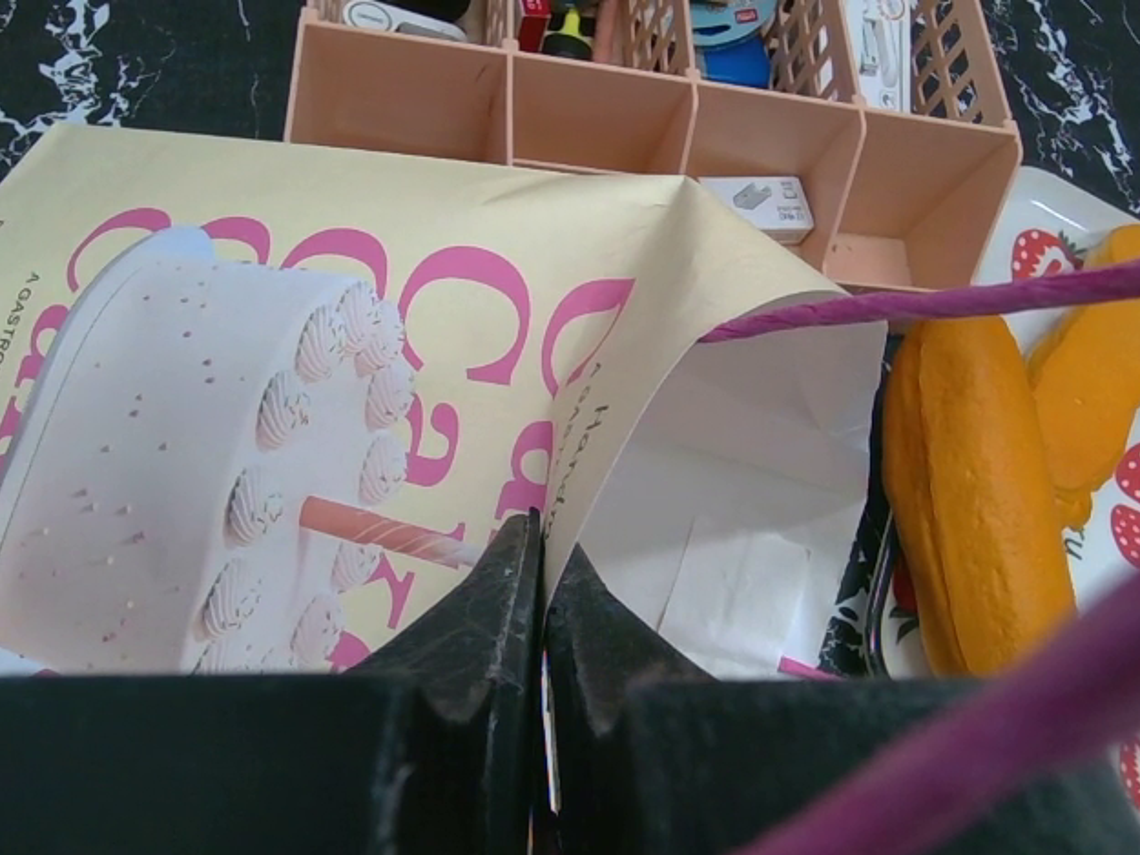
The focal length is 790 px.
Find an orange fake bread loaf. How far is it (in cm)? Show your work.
Location: (965, 473)
Edges: (894, 511), (1049, 478)
Apparent size = sqrt((1049 - 894)^2 + (511 - 478)^2) = 158 px
Real size ≈ 6.4 cm
Depth = focal length * real size / apparent size = 790 * 6.4 / 158 = 32.0 cm
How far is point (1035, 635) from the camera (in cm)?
30.8
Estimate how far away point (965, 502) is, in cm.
33.0
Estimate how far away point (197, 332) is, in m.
0.179
